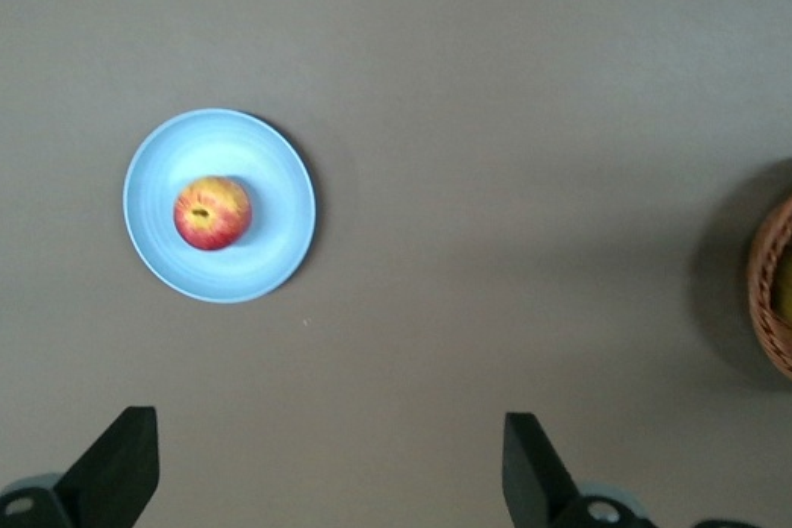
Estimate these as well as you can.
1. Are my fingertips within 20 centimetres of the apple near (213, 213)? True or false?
false
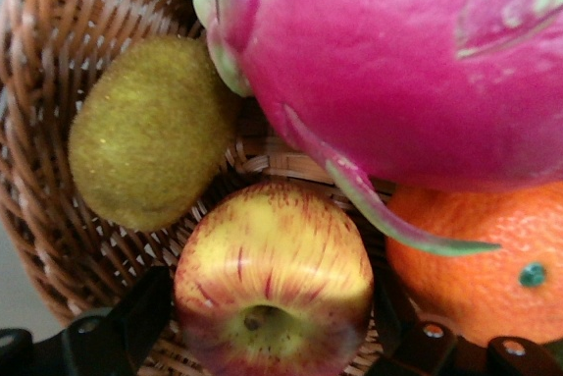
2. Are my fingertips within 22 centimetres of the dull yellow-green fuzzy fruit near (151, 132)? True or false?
true
